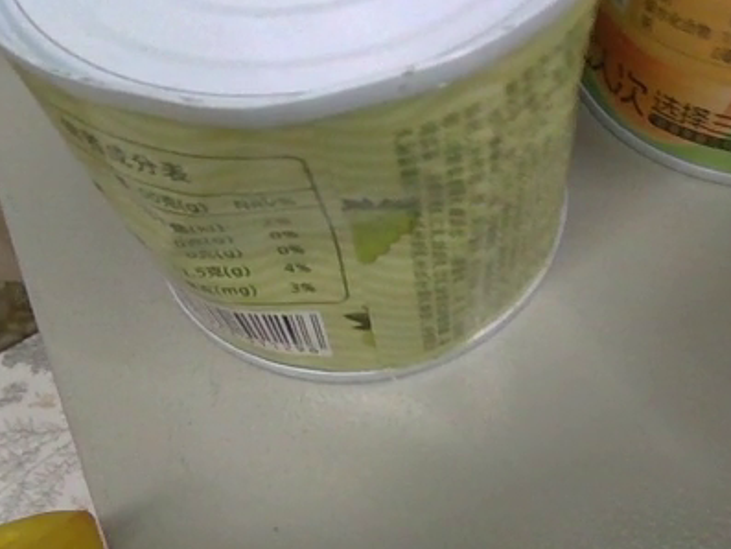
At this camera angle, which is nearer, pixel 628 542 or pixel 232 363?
pixel 628 542

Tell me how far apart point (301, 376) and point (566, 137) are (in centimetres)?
5.6

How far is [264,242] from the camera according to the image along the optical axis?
8.5cm

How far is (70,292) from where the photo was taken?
13.1 centimetres

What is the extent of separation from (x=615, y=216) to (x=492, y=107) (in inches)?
2.45

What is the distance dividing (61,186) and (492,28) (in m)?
0.105

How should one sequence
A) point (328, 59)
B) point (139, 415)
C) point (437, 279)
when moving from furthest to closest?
point (139, 415)
point (437, 279)
point (328, 59)

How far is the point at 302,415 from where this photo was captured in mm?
113

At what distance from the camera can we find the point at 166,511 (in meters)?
0.108

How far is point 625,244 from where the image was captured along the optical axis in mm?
120

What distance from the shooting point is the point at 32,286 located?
0.435ft

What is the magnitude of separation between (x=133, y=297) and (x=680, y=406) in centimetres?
9.2

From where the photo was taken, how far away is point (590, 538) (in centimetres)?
9.7

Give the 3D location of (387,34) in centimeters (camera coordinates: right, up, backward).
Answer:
(0.2, 2.2, -6.5)

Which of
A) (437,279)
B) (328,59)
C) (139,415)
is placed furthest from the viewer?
(139,415)

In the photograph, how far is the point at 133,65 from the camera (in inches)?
2.68

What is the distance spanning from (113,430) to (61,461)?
1.394 ft

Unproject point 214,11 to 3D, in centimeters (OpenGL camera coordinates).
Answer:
(-1.4, 2.5, -7.0)

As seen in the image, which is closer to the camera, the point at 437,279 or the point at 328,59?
the point at 328,59

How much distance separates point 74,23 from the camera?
2.84 inches

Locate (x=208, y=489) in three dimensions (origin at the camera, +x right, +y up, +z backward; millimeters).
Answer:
(-23, -32, -109)

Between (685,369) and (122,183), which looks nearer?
(122,183)
